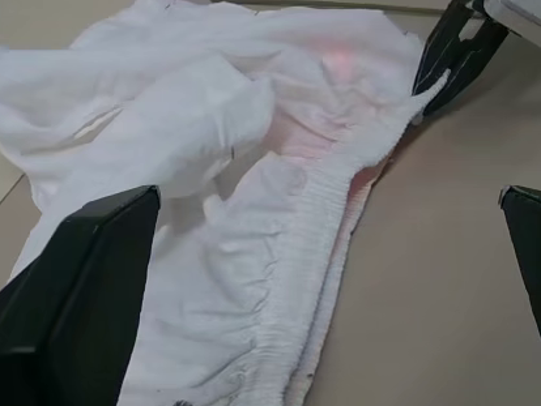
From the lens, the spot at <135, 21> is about 46.0 cm away.
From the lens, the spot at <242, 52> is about 33.4 cm away.
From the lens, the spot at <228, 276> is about 26.3 cm away.
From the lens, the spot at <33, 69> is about 34.3 cm away.
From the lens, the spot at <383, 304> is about 24.3 cm away.
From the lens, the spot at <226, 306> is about 25.2 cm away.
